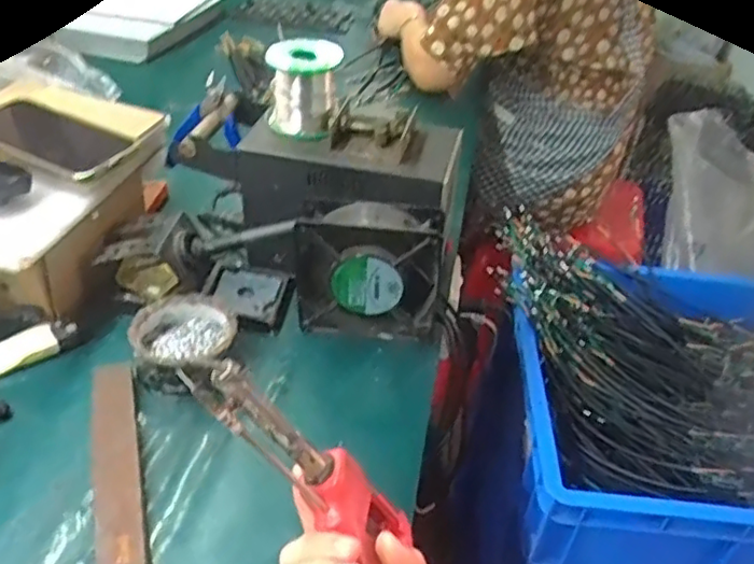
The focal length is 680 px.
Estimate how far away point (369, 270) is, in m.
0.56
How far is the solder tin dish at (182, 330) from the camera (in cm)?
55.6
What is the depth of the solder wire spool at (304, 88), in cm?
60.8
